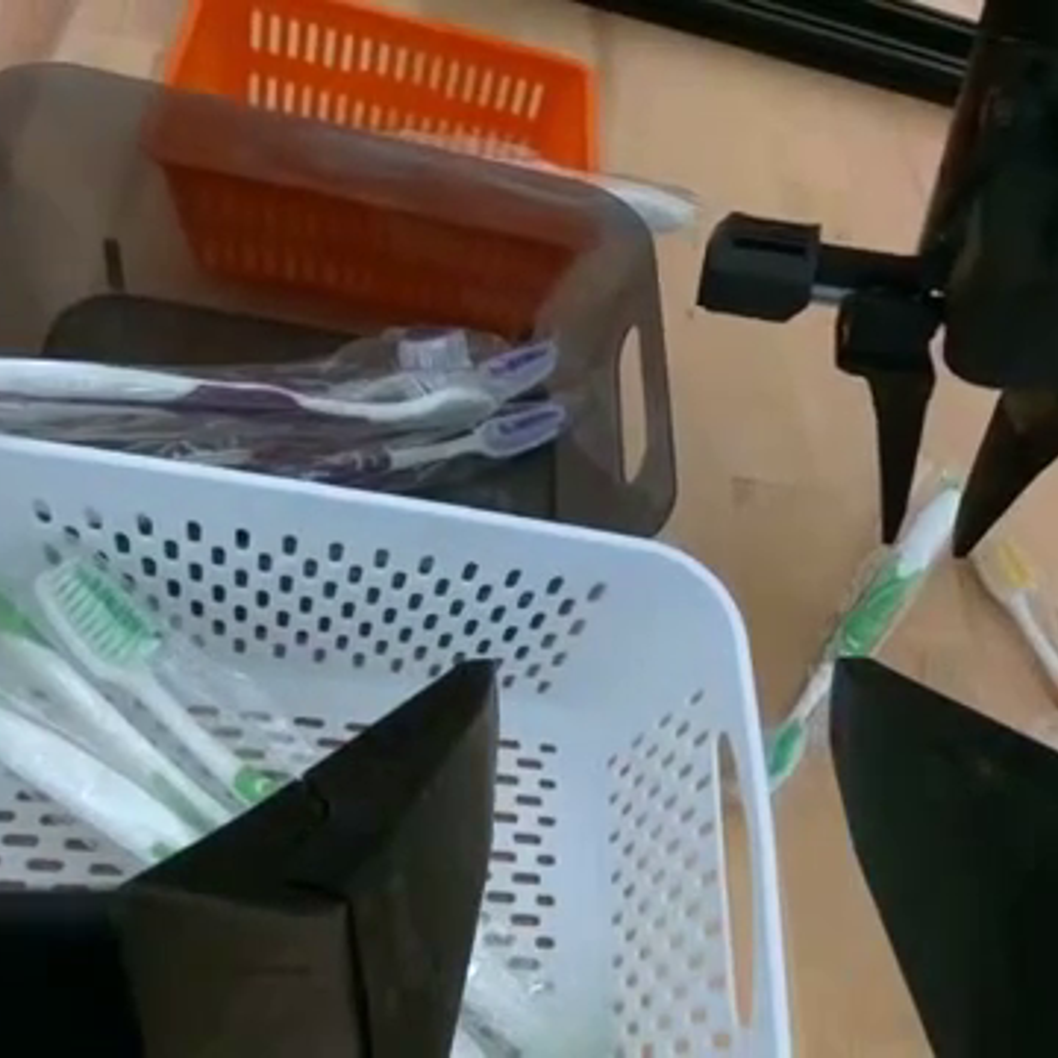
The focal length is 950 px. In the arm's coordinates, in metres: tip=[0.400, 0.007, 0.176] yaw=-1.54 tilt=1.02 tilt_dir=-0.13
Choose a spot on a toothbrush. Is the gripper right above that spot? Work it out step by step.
Toothbrush: at (1006, 571)
Spot straight below the gripper: (436, 986)
Offset right in the picture ≈ 0.214 m
Offset up in the picture ≈ 0.163 m
Picture right, in the arm's axes = (cos(yaw), sin(yaw)) = (cos(-1.54), sin(-1.54)) = (0.031, -1.000)
Picture up, in the arm's axes = (-sin(yaw), cos(yaw)) = (1.000, 0.031)
Move = offset right × picture right + offset up × picture up = 0.214 × (0.031, -1.000) + 0.163 × (1.000, 0.031) = (0.170, -0.209) m
Target = tip + move = (0.400, 0.007) + (0.170, -0.209) = (0.570, -0.202) m
Length of the move = √(0.170² + (-0.209)²) = 0.269 m
Lined up (within 0.02 m)? 0.269 ≥ 0.02, so no
